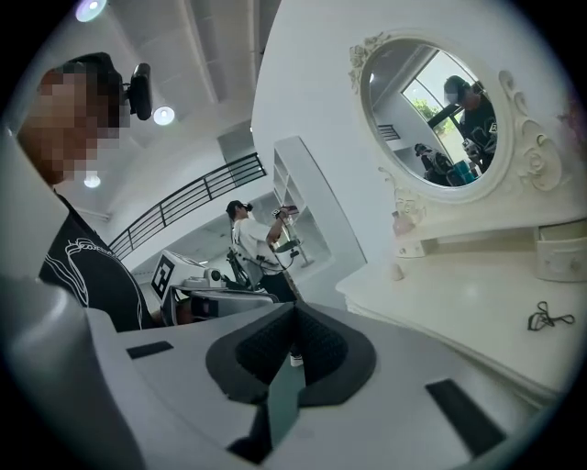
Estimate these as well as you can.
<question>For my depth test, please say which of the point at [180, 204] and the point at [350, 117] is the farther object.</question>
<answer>The point at [180, 204].</answer>
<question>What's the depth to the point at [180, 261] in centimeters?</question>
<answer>15.5cm.</answer>
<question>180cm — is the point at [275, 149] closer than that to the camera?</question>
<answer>Yes.</answer>
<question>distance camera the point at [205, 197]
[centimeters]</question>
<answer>308.7cm.</answer>
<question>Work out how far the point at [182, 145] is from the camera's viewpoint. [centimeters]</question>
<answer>297.5cm.</answer>
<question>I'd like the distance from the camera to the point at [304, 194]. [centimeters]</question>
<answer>106.2cm.</answer>
